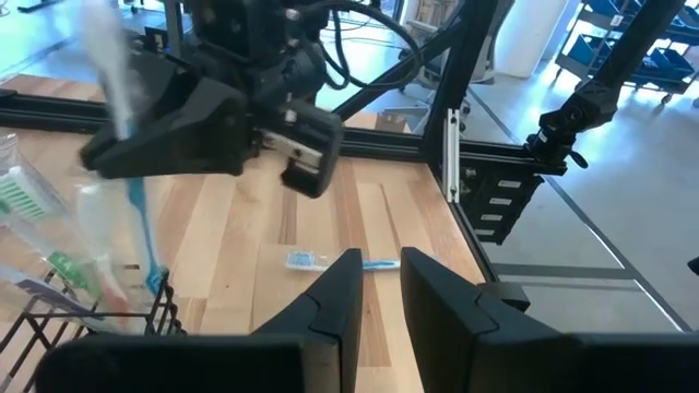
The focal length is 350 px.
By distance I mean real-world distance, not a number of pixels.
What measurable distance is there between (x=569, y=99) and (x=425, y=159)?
266 millimetres

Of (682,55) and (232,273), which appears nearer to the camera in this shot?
(232,273)

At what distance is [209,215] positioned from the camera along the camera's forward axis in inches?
17.56

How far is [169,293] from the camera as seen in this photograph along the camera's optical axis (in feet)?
0.87

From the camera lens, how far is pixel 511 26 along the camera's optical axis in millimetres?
3598

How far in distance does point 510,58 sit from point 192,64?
422.9 centimetres

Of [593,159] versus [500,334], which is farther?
[593,159]

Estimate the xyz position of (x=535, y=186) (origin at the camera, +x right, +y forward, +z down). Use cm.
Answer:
(35.8, 68.6, -2.7)

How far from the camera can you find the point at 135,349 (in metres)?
0.03

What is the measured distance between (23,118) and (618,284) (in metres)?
2.23

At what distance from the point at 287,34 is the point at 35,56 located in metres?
3.32

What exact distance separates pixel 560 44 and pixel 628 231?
8.845 ft

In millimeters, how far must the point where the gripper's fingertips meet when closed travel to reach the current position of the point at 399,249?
350

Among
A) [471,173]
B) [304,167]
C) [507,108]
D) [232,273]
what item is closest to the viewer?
[304,167]

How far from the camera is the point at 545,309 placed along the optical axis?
152.6cm

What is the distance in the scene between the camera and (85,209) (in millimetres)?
176

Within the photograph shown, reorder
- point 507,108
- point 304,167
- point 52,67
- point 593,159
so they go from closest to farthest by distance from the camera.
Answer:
point 304,167
point 52,67
point 593,159
point 507,108

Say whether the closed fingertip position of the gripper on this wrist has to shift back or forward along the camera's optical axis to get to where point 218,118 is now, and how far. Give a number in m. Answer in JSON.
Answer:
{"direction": "forward", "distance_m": 0.091}

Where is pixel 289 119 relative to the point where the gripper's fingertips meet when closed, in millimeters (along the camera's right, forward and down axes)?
(-47, 99, -66)

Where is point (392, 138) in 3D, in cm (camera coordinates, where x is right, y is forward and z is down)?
(7.5, 65.3, -11.4)

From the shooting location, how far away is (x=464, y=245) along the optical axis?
0.48 metres

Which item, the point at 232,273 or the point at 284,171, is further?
the point at 232,273

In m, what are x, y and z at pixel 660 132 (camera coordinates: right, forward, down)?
(3.178, 3.604, -0.693)

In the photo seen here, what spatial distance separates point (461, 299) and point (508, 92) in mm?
4124

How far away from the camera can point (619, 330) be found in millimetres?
1502

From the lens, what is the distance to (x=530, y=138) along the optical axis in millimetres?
705

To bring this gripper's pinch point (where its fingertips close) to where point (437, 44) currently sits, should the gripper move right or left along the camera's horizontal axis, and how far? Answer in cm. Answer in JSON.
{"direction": "right", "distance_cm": 11.5}
